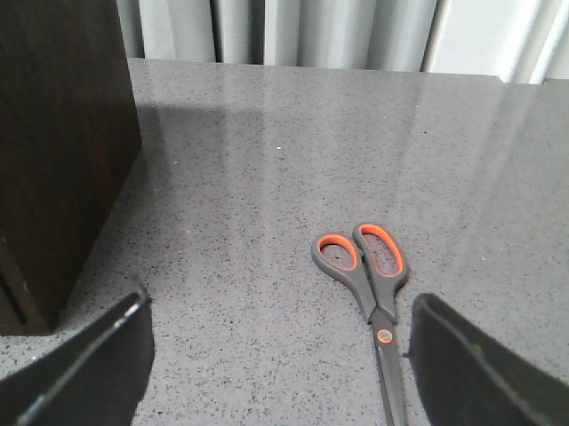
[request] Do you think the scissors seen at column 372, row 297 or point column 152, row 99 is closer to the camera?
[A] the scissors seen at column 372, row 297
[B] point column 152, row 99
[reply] A
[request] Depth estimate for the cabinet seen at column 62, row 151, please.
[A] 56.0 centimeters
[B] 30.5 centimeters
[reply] B
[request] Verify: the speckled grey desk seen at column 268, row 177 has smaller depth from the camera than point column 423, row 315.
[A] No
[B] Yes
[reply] A
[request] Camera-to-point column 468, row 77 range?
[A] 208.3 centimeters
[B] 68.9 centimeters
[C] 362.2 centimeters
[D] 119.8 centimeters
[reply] B
